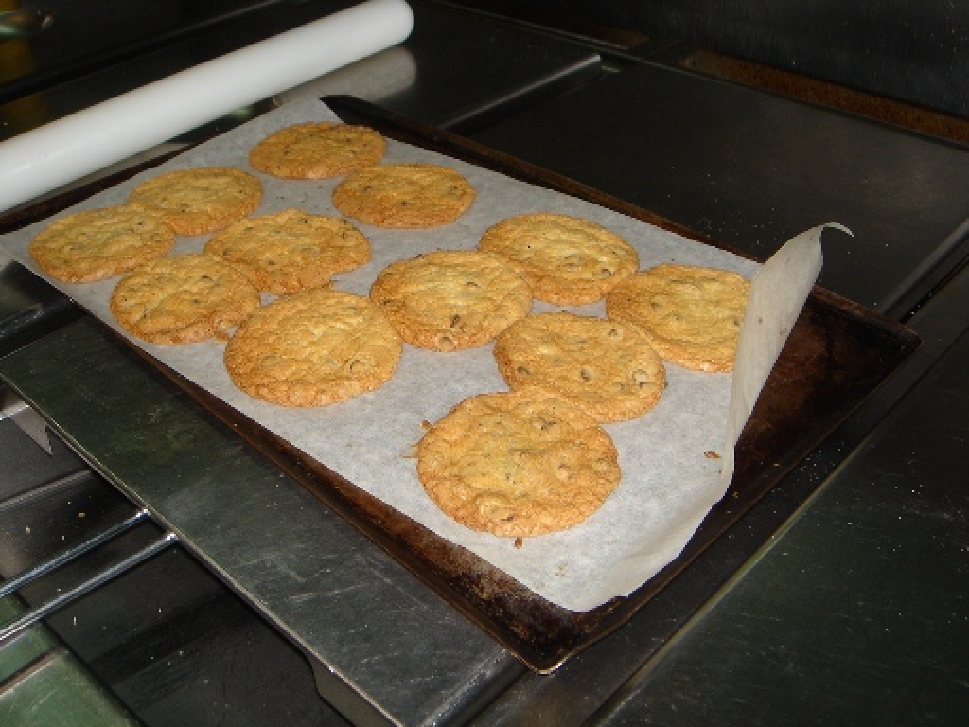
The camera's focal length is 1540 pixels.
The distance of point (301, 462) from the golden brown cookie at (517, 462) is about 4.0 inches.
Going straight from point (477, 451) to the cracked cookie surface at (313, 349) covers 4.7 inches.
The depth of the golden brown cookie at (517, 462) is 28.9 inches.
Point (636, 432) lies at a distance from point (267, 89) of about 16.6 inches.
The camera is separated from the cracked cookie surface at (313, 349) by 31.6 inches.
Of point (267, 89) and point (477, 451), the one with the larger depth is point (267, 89).
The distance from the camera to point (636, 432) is 29.8 inches.
